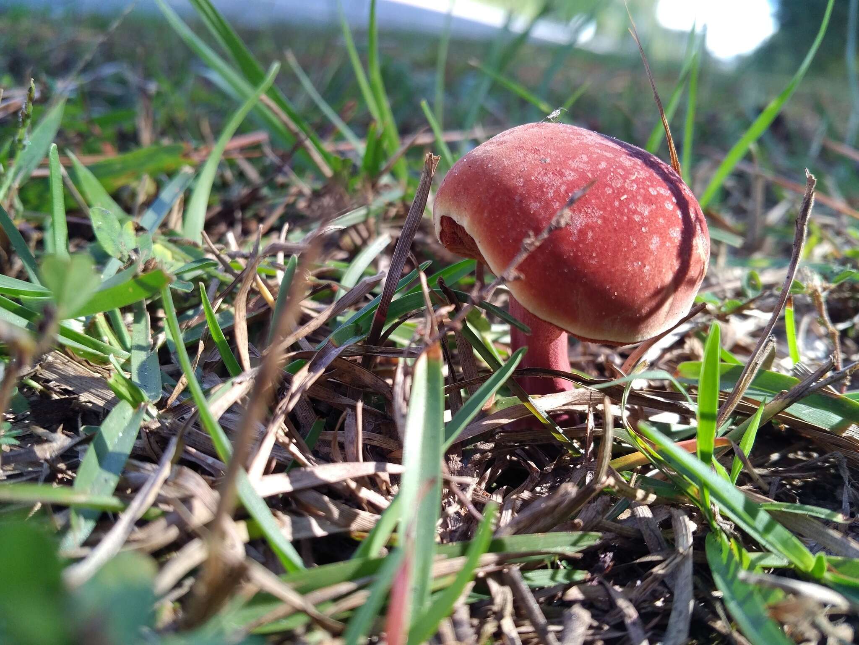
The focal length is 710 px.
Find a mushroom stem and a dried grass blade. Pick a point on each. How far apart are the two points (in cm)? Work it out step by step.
Mushroom stem: at (540, 351), depth ≈ 12.4 cm
Dried grass blade: at (402, 248), depth ≈ 11.7 cm
Difference across the image ≈ 2.9 cm
Depth difference = 12.4 − 11.7 = 0.7 cm
Total distance = √(difference across the image² + depth difference²) = √(2.9² + 0.7²) = 3.0 cm
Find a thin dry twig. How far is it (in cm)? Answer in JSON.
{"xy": [778, 305], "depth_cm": 10.9}
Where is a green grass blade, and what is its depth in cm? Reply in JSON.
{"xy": [226, 449], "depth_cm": 9.0}
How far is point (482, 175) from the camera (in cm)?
10.6
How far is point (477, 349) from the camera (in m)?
0.120
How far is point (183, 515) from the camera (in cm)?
8.7
